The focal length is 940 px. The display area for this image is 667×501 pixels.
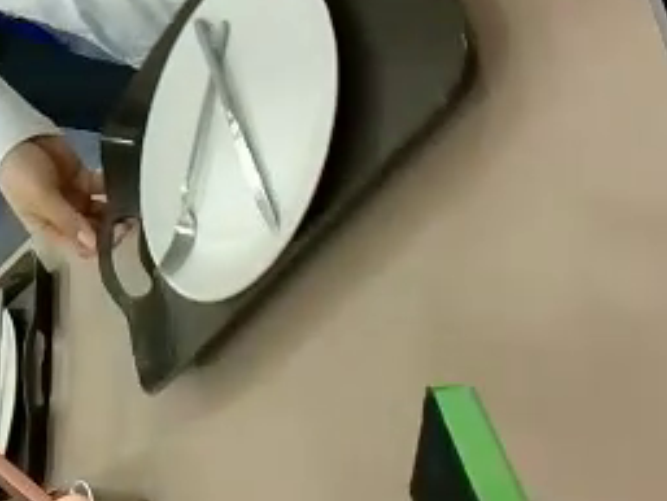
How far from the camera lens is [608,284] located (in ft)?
1.419

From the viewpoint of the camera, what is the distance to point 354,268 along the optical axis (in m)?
0.591

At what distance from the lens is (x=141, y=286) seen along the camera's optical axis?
785 millimetres

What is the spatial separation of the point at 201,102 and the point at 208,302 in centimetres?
16.0

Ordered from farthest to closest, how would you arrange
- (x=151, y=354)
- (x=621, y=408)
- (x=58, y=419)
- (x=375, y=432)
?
1. (x=58, y=419)
2. (x=151, y=354)
3. (x=375, y=432)
4. (x=621, y=408)

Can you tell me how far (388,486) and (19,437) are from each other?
1.930 feet

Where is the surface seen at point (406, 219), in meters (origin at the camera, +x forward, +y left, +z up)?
(0.558, -0.043, 0.018)

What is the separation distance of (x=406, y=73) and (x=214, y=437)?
0.302 meters

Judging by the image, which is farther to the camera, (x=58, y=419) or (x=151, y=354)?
(x=58, y=419)

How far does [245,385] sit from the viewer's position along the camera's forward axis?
662 millimetres

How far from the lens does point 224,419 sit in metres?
0.674

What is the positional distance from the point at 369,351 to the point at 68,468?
0.452m

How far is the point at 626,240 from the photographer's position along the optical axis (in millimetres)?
429

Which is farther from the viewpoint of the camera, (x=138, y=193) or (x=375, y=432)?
(x=138, y=193)

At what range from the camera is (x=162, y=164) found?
75.3cm

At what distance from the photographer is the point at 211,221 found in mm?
697

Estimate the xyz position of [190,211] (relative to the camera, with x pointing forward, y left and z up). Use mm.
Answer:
(716, 109, 30)

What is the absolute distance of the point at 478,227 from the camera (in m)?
0.510

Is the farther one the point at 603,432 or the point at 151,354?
the point at 151,354

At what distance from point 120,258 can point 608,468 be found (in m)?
0.543

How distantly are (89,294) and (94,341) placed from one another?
60 mm

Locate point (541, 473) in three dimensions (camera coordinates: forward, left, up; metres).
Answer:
(0.442, -0.102, -0.107)

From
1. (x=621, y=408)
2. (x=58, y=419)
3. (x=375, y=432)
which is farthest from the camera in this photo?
(x=58, y=419)
